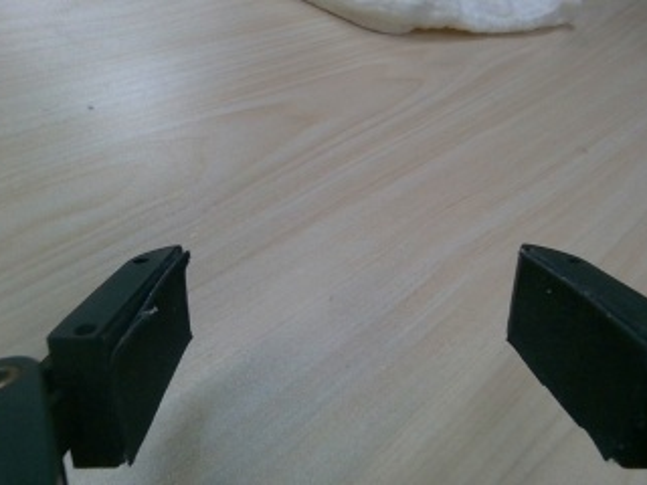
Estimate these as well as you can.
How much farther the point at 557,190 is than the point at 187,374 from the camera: 0.09 m.
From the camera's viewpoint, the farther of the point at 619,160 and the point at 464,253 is the point at 619,160.
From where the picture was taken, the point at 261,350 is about 0.14 m away.
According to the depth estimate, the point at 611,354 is 0.07 m from the camera.
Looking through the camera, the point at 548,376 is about 0.09 m away.
